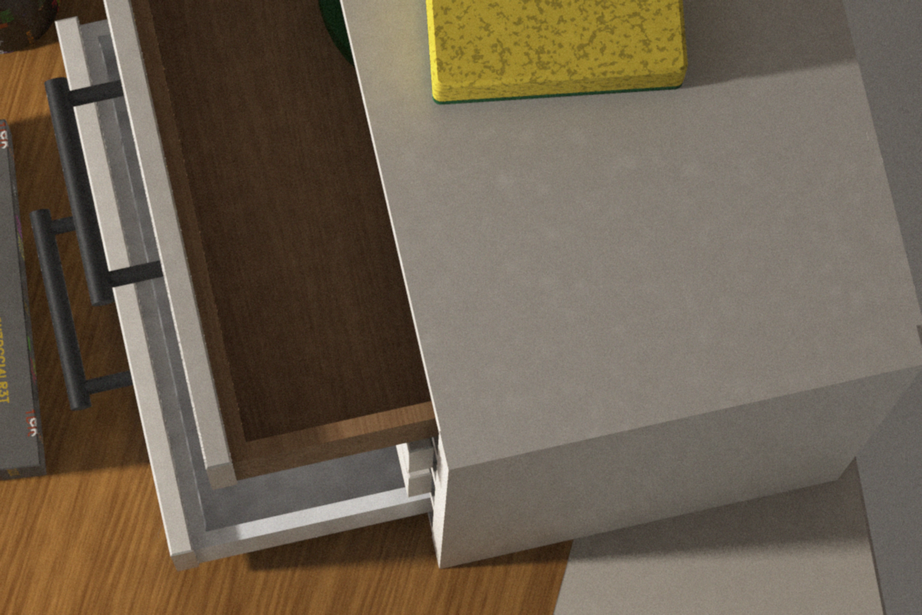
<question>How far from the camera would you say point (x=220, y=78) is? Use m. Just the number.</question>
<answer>1.95</answer>
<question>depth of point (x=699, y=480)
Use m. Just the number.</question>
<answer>2.07</answer>
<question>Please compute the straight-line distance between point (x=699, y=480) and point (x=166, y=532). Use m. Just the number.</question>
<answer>0.27</answer>
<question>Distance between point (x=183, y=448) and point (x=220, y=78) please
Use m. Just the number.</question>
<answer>0.26</answer>
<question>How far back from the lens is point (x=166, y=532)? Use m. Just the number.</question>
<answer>2.11</answer>
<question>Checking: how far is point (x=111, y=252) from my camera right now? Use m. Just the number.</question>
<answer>2.14</answer>
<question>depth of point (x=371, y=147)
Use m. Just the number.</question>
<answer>1.94</answer>
